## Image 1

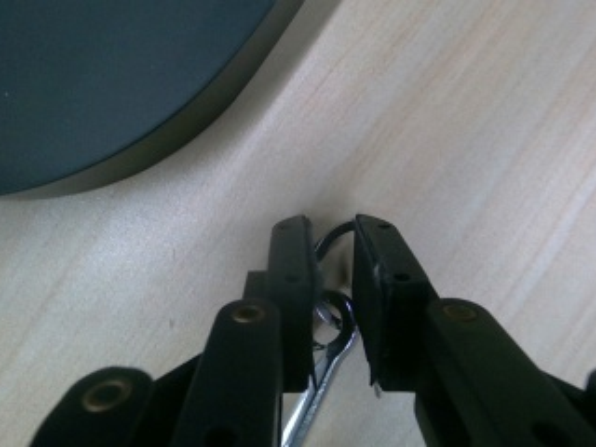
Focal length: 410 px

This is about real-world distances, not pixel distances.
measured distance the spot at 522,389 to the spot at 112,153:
8.0 centimetres
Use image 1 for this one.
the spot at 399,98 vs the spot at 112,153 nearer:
the spot at 112,153
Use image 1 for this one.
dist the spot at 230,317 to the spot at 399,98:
8.0 centimetres
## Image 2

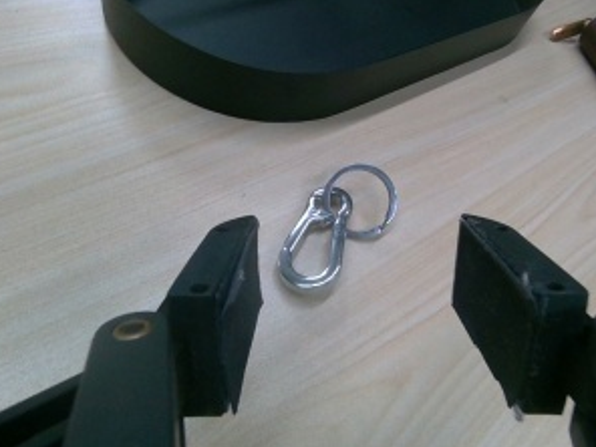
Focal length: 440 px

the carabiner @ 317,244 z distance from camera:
17.4 centimetres
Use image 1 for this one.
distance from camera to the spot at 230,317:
6.6 centimetres
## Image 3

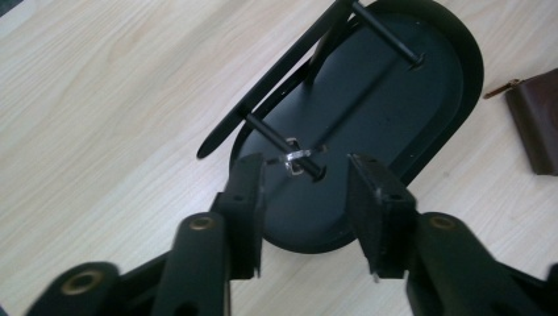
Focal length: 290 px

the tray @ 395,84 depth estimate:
30.8 centimetres
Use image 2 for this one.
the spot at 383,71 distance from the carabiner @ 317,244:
9.1 centimetres
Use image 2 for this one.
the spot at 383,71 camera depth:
20.4 centimetres
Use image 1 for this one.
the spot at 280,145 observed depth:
11.1 centimetres
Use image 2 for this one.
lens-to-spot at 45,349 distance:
13.4 centimetres
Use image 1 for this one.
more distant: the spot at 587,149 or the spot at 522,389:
the spot at 587,149
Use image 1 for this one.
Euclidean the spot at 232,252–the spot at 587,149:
11.0 centimetres
